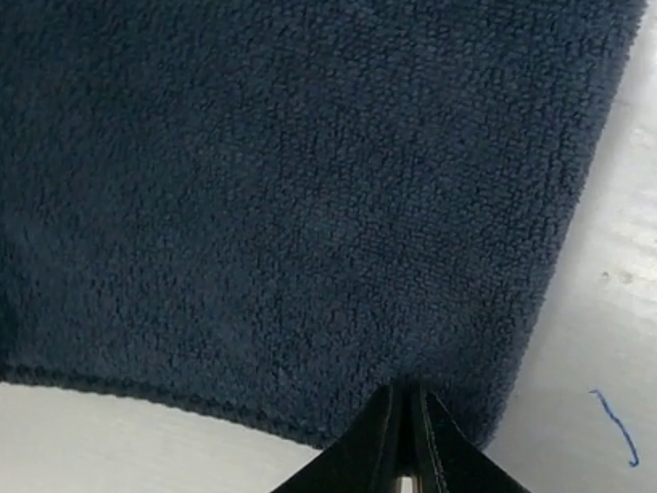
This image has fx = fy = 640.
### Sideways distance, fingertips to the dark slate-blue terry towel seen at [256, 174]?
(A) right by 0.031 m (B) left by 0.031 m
(B) left by 0.031 m

